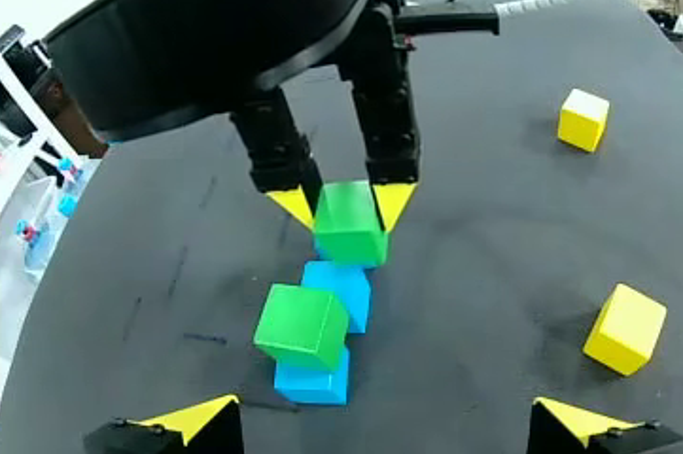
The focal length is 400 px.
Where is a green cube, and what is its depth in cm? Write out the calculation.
Position in the image: (350, 235)
Endpoints: (351, 182), (351, 263)
Span in the image = 263 - 182 = 81 px
Real span: about 4.0 cm
Depth = focal length * real span / span in the image = 400 * 4.0 / 81 = 19.8 cm
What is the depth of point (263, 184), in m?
0.171
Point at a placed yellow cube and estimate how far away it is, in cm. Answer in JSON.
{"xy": [585, 112], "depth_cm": 23.7}
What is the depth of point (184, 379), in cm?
22.4
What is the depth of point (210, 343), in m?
0.235
